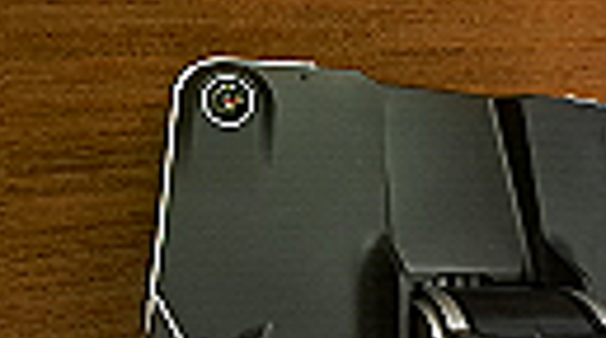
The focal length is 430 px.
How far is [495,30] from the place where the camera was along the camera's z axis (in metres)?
0.813

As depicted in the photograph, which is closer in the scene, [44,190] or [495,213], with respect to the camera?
[495,213]

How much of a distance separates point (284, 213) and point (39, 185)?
1.458 ft

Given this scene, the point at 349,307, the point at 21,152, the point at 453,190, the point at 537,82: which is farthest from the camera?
the point at 537,82

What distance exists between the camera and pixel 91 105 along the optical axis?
2.234 feet

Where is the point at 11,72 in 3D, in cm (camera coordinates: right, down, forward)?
(-44.6, -14.9, 68.8)

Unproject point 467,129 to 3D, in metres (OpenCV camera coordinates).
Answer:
(0.209, -0.051, 0.528)

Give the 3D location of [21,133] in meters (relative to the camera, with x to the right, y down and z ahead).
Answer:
(-0.421, -0.053, 0.671)

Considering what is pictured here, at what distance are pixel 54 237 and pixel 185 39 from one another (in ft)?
1.184

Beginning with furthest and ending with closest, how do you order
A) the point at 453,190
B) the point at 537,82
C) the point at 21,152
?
the point at 537,82 → the point at 21,152 → the point at 453,190

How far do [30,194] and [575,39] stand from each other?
3.415ft

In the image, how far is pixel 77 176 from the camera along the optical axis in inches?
26.02

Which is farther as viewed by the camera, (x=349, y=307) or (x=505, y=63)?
(x=505, y=63)

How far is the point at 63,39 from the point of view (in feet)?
2.314

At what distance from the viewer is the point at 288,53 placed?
744 millimetres

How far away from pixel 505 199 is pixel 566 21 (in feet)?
1.893

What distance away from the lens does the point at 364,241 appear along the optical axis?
434mm

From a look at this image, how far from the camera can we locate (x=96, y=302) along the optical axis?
62.6 cm

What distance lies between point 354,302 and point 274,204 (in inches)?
4.93

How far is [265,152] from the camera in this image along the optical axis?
1.466 feet

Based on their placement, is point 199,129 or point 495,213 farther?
point 495,213

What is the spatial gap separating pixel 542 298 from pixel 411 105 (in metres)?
0.250

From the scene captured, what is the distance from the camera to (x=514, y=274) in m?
0.475
